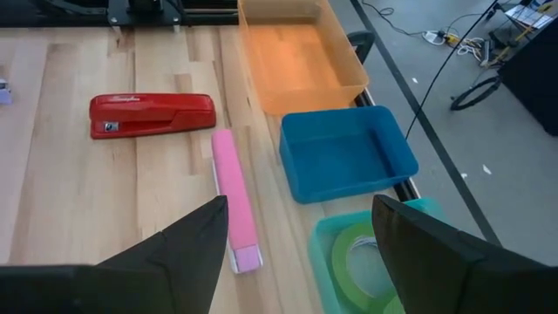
if the hand moves 40 cm straight ahead, does it still fall short of the green tape roll at <366, 256>
(yes/no)
No
Camera frame question: should the TCP go up or down to point at the green tape roll at <366, 256>?
For the fingers to point right at the green tape roll at <366, 256>, the wrist-cam view says move down.
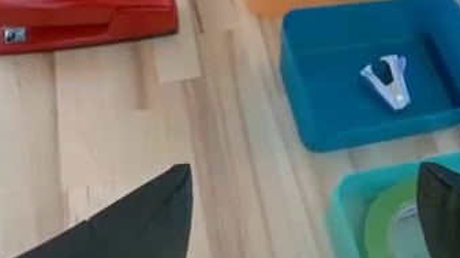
if the hand moves 10 cm straight ahead, does it still fall short of the stapler remover at <389, 82>
(yes/no)
Yes
